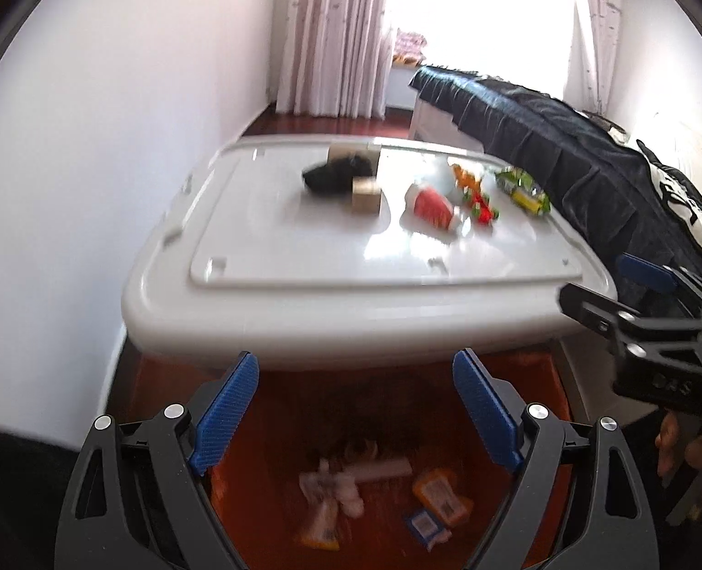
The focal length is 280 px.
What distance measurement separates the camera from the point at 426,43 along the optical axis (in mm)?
1578

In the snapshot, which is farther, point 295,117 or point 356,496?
point 295,117

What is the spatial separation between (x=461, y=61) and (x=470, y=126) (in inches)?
73.20

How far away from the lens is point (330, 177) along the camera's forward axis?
336mm

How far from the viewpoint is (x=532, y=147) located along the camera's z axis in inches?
20.07

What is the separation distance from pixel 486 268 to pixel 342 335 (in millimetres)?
188

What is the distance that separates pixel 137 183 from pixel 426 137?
1.307 meters

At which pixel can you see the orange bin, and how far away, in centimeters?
[529,387], 27.9 centimeters

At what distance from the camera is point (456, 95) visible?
819 mm

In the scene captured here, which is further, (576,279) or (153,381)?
(153,381)

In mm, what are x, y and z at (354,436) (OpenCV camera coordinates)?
(6, 266, 445)

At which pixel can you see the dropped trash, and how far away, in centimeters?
[351, 487], 38.4 centimeters

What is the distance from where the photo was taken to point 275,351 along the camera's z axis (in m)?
0.207

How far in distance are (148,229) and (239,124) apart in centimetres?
92.2

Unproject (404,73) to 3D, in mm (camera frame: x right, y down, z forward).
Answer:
(407, -1643, 1705)

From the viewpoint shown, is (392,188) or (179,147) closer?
(392,188)

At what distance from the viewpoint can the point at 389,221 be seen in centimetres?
33.7

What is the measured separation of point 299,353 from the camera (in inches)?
8.25

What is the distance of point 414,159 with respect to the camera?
1.574 ft
